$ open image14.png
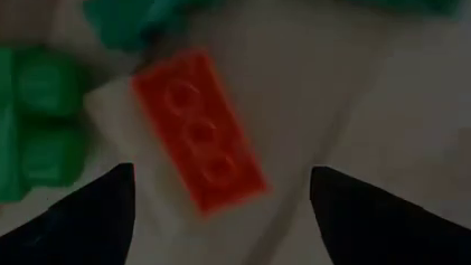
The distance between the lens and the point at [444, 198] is eighteen centimetres.
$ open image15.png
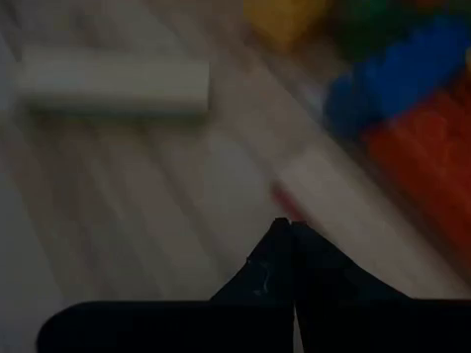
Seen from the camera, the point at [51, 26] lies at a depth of nineteen centimetres.
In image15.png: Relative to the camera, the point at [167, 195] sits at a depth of fifteen centimetres.
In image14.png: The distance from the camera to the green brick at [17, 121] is twelve centimetres.
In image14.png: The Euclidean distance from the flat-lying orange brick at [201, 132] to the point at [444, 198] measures twelve centimetres.
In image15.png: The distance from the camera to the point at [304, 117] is seventeen centimetres.
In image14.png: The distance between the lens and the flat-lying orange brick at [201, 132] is fourteen centimetres.
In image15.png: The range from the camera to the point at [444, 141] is twelve centimetres.
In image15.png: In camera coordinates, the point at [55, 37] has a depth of eighteen centimetres.
